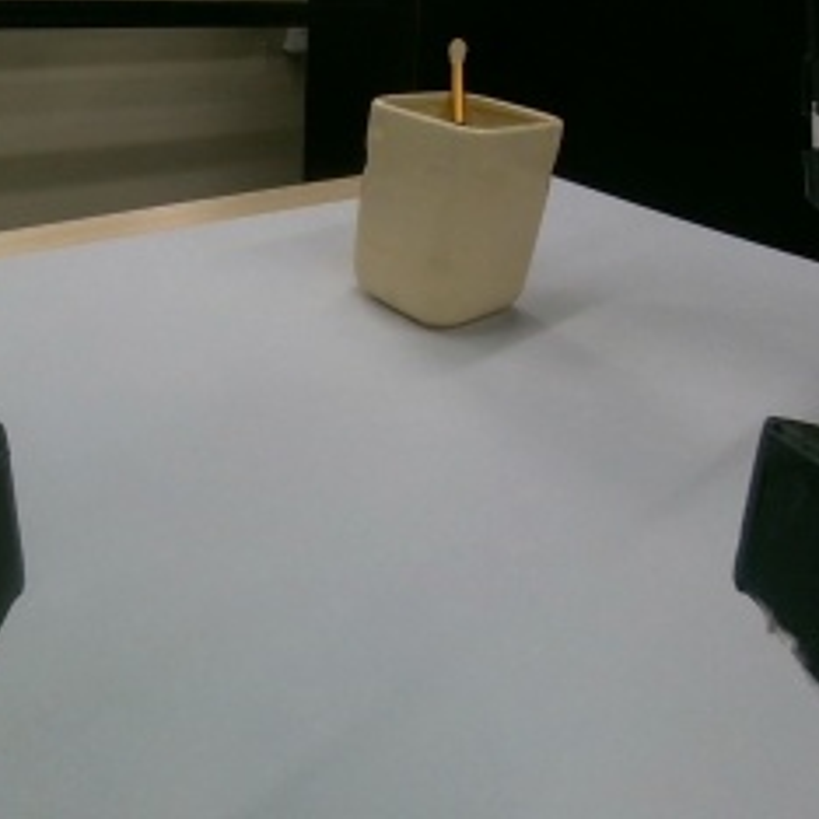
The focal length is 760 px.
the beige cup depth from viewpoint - 38.4 cm
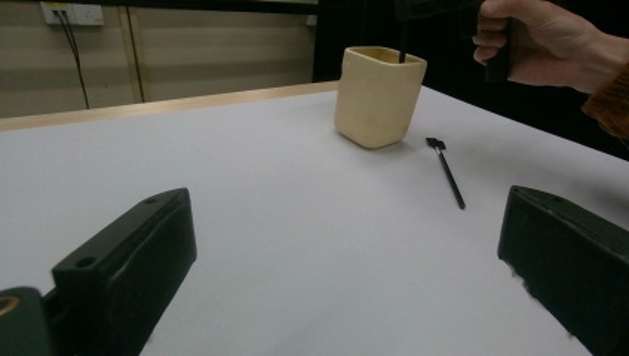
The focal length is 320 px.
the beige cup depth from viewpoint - 36.7 cm
